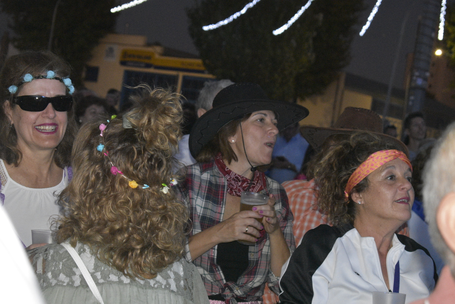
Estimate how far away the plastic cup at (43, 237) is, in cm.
229.3
